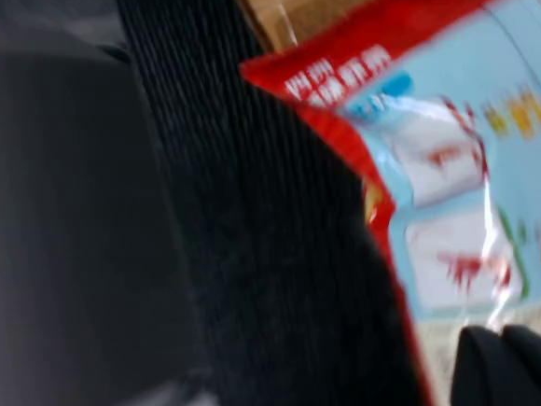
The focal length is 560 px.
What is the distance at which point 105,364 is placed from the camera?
0.921 ft

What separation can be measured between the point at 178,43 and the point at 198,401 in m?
0.157

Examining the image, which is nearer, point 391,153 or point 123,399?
point 391,153

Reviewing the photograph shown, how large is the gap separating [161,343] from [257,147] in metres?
0.111

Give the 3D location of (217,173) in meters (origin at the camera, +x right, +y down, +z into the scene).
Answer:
(-0.023, -0.013, 0.246)

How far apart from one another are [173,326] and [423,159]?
149 millimetres

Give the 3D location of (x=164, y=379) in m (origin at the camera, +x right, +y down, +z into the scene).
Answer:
(-0.052, 0.087, 0.279)

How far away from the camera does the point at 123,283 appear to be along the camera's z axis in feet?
0.930

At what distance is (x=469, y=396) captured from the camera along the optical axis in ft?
0.347

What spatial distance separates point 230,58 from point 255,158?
0.144ft

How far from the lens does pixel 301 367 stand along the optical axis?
246 mm

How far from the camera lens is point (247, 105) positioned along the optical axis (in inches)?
9.61

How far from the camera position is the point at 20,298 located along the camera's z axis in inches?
11.31

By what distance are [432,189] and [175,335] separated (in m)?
0.147

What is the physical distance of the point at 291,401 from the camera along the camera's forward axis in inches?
9.68

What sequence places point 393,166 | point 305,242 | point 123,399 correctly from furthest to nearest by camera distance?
point 123,399
point 305,242
point 393,166

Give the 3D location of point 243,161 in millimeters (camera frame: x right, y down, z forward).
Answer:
(-12, -18, 245)

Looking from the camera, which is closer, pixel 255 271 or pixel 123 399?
pixel 255 271

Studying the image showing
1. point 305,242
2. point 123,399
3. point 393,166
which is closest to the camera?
point 393,166

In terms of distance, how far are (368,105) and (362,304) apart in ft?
0.289

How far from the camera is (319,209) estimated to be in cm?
24.4

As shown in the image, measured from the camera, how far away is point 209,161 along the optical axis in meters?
0.246

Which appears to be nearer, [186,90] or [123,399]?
[186,90]
